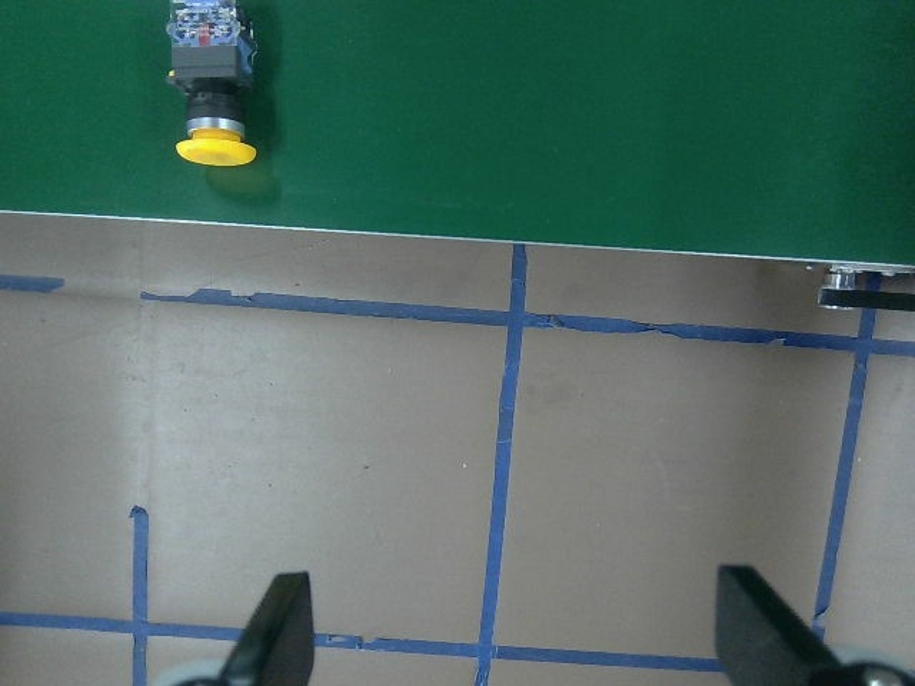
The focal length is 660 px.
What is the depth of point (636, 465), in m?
0.459
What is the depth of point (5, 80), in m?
0.355
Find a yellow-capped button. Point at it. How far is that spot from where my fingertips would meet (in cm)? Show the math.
Where the fingertips would meet: at (509, 582), depth ≈ 16.0 cm
Yellow-capped button: at (210, 146), depth ≈ 33.9 cm
Ahead = object depth - fingertip depth = 33.9 - 16.0 = 17.9 cm
Right of the fingertips ≈ -13.9 cm
Down from the fingertips ≈ -15.8 cm
Total distance = sqrt(ahead^2 + right^2 + down^2) = sqrt(17.9^2 + (-13.9)^2 + (-15.8)^2) = 27.6 cm
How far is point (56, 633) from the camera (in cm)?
47.0
